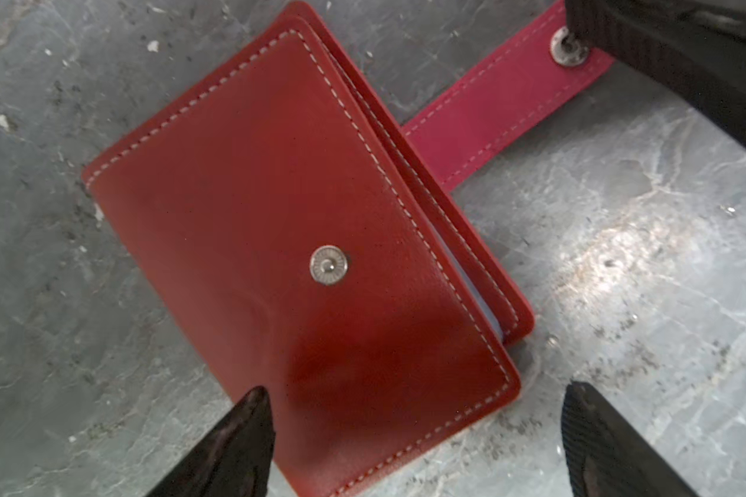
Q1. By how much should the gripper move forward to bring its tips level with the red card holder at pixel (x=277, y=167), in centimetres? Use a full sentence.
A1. In the pointing direction, the distance still to close between the jaws and the red card holder at pixel (x=277, y=167) is 2.7 centimetres.

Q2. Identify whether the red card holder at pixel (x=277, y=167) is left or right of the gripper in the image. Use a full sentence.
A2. The side of the gripper that the red card holder at pixel (x=277, y=167) is on is the left.

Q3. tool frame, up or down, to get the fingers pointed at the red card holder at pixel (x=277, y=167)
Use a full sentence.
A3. In gripper coordinates, pointing straight at the red card holder at pixel (x=277, y=167) requires the gripper to move up.

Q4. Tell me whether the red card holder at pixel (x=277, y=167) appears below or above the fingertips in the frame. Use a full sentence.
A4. In the frame, the red card holder at pixel (x=277, y=167) is above the fingertips.

